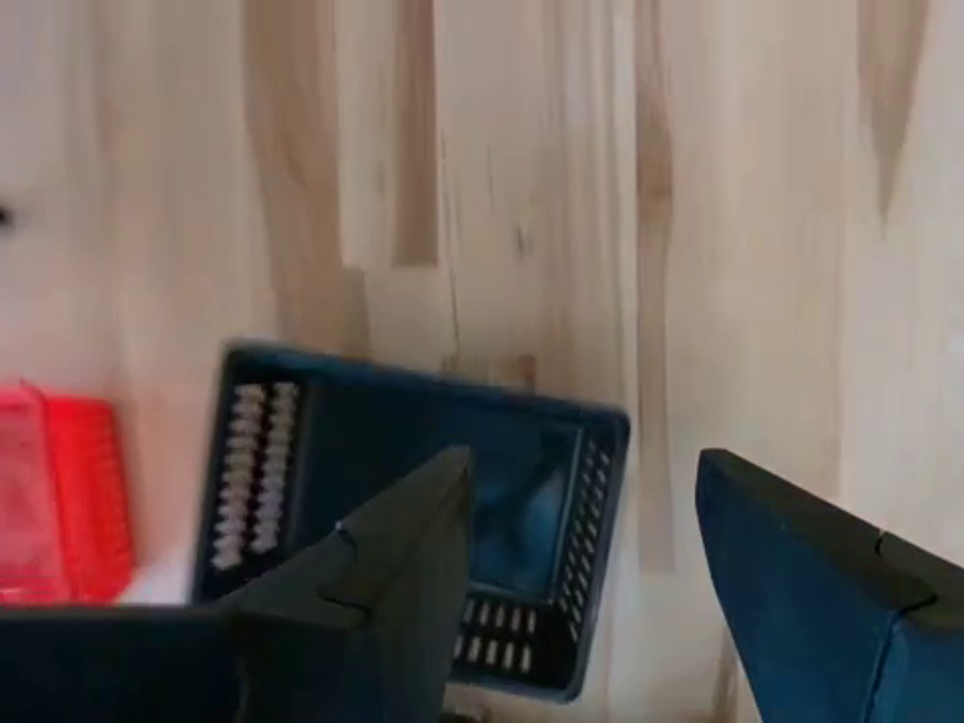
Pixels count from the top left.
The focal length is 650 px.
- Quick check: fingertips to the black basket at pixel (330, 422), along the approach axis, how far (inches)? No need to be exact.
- 7 inches.
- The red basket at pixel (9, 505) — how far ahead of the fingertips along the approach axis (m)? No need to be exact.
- 0.17 meters.
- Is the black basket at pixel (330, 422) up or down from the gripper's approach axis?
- Down.
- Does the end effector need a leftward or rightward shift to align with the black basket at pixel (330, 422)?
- Left.
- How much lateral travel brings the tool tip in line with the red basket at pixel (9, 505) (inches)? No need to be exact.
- Left: 10 inches.
